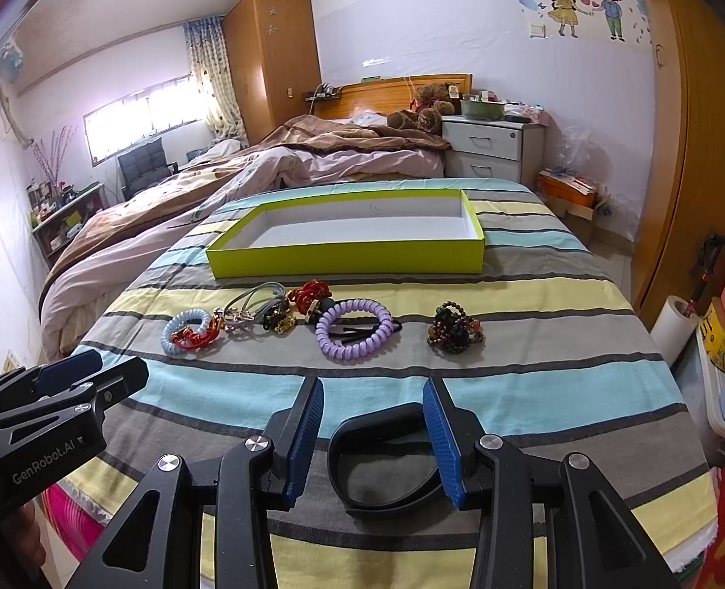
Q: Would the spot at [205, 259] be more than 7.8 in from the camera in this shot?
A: Yes.
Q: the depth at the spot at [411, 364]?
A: Approximately 7.3 in.
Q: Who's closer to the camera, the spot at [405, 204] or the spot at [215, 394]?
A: Pretty sure it's the spot at [215, 394].
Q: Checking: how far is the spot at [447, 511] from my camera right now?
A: Its depth is about 4.2 in.
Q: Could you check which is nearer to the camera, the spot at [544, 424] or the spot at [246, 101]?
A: The spot at [544, 424] is nearer.
